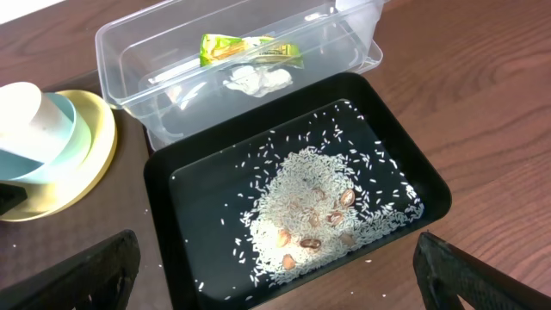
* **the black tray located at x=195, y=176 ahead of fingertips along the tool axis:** 8.5in.
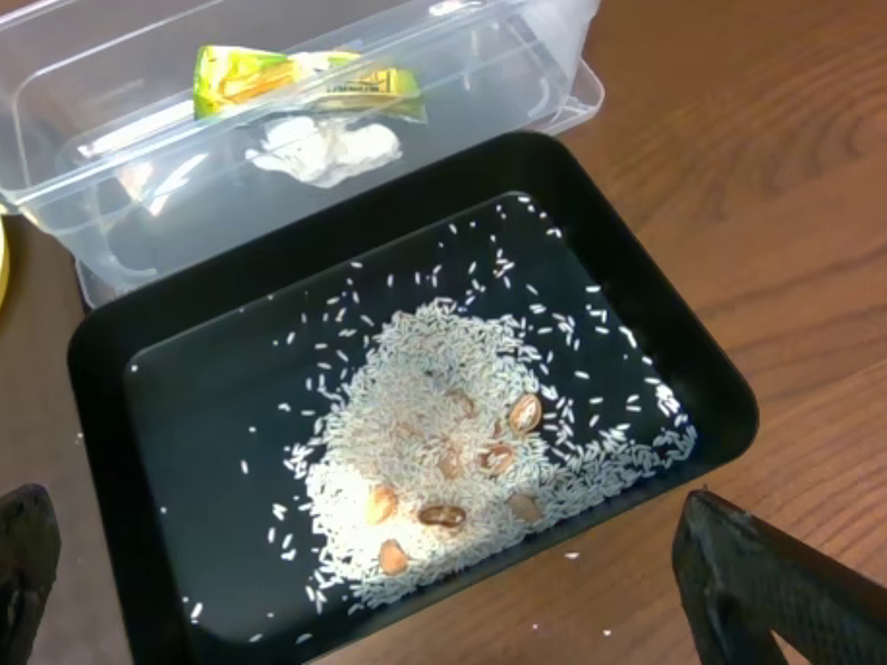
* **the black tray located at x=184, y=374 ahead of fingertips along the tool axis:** 8.4in.
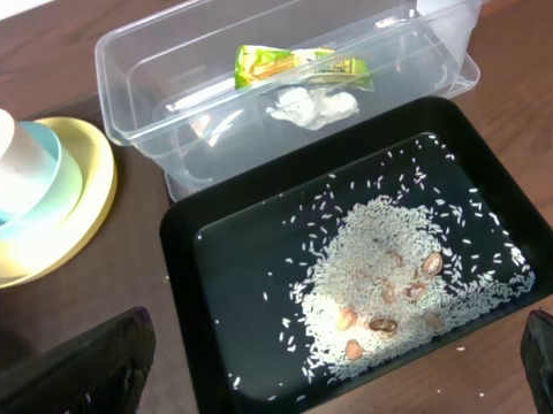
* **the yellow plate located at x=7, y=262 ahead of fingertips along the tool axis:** 8.4in.
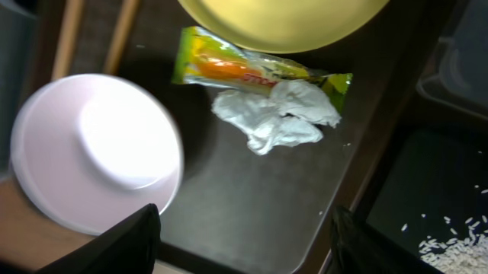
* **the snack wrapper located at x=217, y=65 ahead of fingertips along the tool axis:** 4.9in.
